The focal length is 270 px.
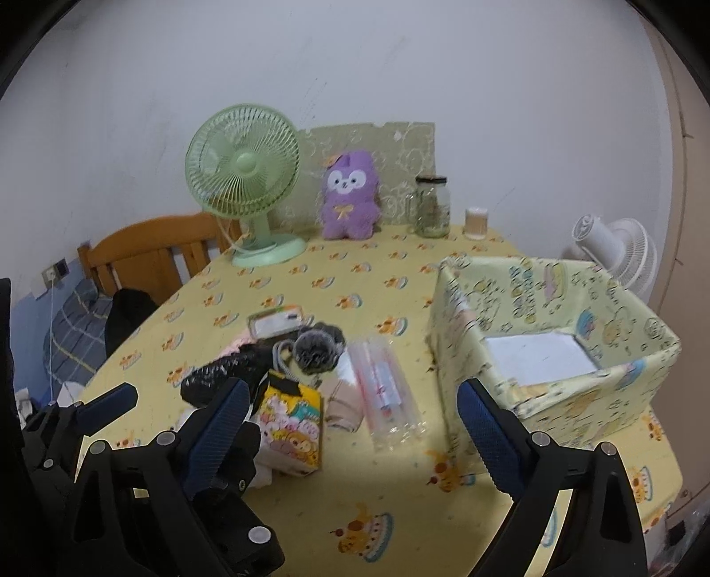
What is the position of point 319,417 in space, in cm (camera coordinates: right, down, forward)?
(-2.8, 9.4, 21.5)

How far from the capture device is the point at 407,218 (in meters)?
0.685

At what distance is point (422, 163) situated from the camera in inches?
23.84

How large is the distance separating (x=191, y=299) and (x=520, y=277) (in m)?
0.490

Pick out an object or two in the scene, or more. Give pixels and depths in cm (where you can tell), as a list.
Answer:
- clear plastic pack (385,389)
- yellow patterned box (554,389): 9.5 cm
- cartoon-printed tissue pack (292,425): 17.3 cm
- white fan (622,252)

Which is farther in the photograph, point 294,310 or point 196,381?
point 294,310

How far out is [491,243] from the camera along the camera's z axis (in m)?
0.549

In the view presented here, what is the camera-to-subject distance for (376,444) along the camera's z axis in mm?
190

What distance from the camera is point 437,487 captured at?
15.1cm

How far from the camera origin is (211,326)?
1.147 feet

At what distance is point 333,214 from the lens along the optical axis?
591 mm

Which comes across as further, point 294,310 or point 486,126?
point 486,126

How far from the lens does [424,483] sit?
155 millimetres

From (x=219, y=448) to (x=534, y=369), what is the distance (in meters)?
0.260

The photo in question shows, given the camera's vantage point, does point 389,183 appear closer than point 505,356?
No

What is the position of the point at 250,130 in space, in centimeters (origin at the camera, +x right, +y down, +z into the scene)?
(-17.4, -29.8, 37.1)

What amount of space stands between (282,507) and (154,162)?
0.970 metres

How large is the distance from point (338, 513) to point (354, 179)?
1.972 feet
